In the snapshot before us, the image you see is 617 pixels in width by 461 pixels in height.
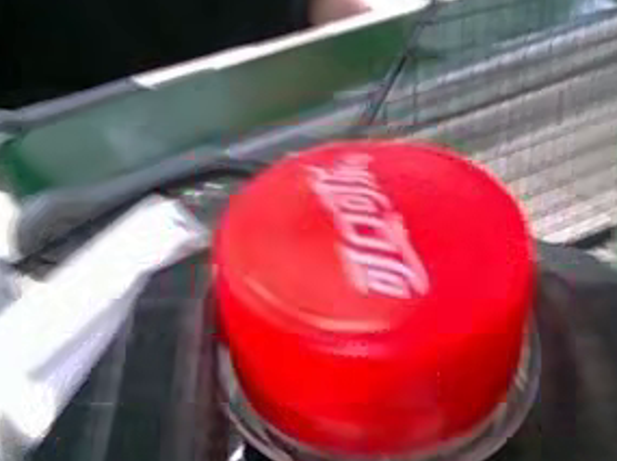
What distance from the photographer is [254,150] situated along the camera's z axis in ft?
1.225

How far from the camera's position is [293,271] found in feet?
0.227

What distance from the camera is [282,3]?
874 mm

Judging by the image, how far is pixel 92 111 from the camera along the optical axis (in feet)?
1.356

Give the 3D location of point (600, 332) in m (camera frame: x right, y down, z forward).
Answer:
(0.024, 0.009, 0.072)

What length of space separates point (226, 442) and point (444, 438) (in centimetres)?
1.8

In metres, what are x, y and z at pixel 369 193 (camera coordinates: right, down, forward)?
(0.005, -0.003, 0.076)

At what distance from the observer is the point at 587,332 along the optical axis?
0.072 m

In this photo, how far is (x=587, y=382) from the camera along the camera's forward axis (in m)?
0.068

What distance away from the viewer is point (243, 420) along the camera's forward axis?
0.245 ft

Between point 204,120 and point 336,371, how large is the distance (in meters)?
0.380

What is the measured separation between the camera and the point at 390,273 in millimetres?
69

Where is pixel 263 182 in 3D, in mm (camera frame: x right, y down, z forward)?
(-4, -4, 78)

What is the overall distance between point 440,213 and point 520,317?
0.45 inches

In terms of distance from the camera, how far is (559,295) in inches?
3.02
